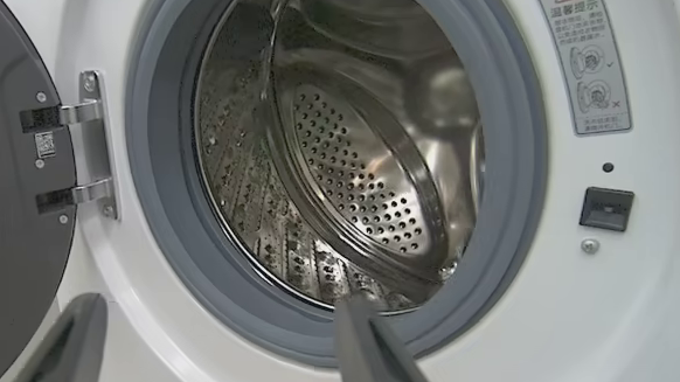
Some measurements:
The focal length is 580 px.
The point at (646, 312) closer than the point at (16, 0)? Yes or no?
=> Yes.
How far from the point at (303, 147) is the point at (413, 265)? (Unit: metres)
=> 0.209 metres.
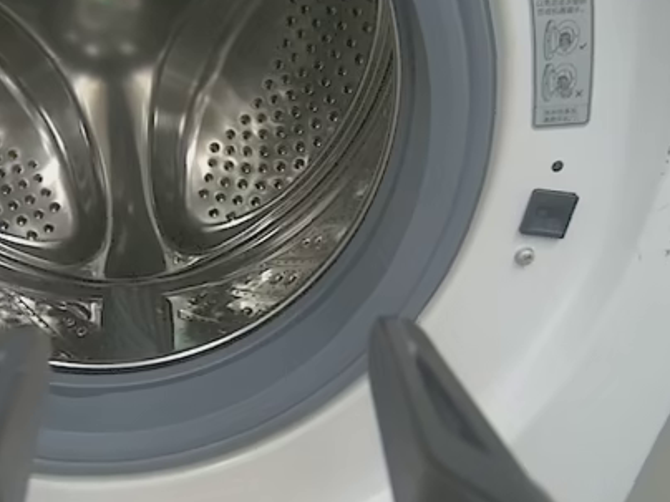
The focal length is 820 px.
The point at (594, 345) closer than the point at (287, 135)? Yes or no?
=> Yes.
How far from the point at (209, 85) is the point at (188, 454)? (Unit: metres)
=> 0.335 metres.
